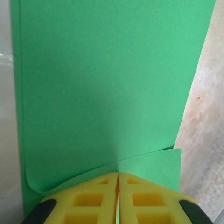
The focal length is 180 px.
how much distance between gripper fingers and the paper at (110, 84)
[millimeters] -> Close to 51 millimeters.
